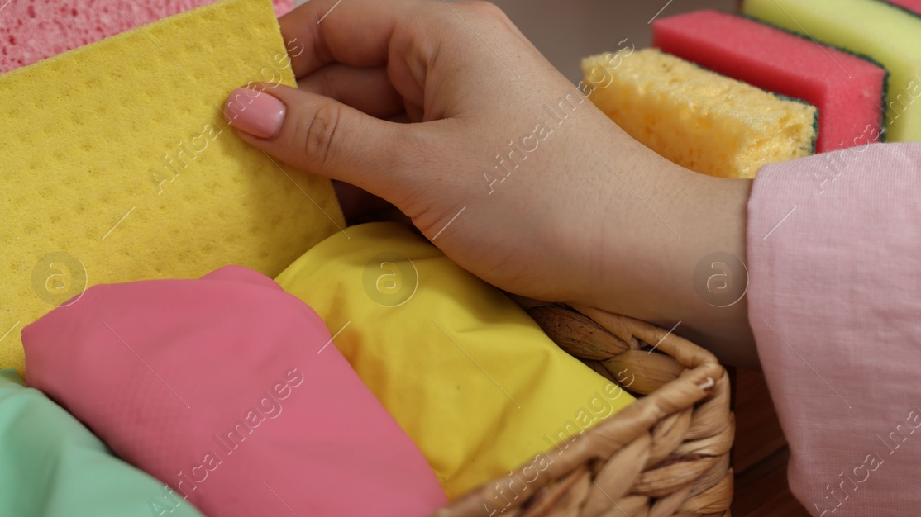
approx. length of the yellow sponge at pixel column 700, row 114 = 9.2 centimeters
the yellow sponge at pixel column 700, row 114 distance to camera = 49.1 centimeters
